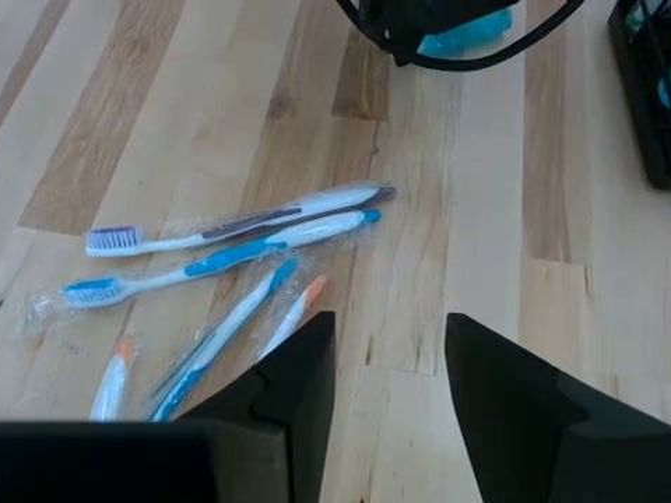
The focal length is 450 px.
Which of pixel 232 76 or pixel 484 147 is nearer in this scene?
pixel 484 147

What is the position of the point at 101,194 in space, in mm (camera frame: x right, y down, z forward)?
(-149, -36, 292)

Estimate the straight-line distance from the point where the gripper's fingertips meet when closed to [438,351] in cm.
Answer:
15.2

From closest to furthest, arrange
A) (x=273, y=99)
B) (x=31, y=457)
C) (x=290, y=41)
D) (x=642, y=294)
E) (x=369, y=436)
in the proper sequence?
(x=31, y=457), (x=369, y=436), (x=642, y=294), (x=273, y=99), (x=290, y=41)

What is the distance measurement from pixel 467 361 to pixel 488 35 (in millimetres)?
311

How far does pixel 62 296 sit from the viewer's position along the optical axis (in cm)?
26.3

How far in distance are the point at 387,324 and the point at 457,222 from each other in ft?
0.259

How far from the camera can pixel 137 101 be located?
32.1 centimetres

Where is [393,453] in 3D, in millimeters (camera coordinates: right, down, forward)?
(30, 103, 230)

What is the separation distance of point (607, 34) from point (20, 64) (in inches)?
17.28

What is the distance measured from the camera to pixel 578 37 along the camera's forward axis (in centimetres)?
33.7

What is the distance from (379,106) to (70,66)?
0.748ft

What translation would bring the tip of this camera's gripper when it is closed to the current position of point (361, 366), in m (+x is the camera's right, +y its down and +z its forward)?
(0.001, 0.044, 0.139)

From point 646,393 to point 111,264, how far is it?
1.022 ft

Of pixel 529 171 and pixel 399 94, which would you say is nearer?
pixel 529 171

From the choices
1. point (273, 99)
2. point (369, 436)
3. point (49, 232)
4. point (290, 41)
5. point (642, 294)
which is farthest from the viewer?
point (290, 41)

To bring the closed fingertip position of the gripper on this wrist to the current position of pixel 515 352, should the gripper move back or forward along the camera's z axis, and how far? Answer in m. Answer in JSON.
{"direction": "back", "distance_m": 0.029}

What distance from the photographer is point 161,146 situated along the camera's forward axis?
0.306m

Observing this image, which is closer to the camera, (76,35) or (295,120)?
(295,120)

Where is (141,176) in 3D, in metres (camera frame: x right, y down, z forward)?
(-0.125, -0.049, 0.297)

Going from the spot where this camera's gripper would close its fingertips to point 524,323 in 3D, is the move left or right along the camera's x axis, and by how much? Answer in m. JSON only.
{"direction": "right", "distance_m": 0.094}

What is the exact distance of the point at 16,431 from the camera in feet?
0.118

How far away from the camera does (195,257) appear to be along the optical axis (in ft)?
0.895

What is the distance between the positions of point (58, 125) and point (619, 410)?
35.9cm

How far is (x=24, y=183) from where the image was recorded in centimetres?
29.7

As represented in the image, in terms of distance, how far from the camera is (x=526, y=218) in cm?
28.0

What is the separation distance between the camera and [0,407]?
0.243m
